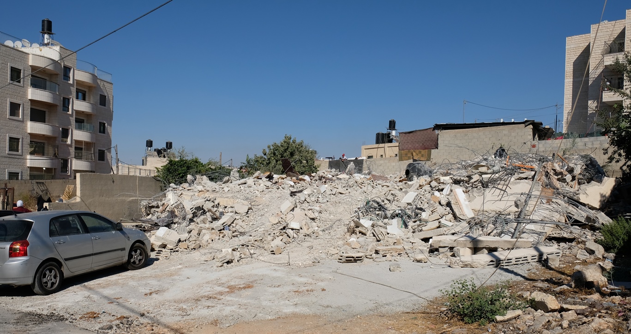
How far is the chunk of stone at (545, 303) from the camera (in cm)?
516.4
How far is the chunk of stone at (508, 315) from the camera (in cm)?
506.2
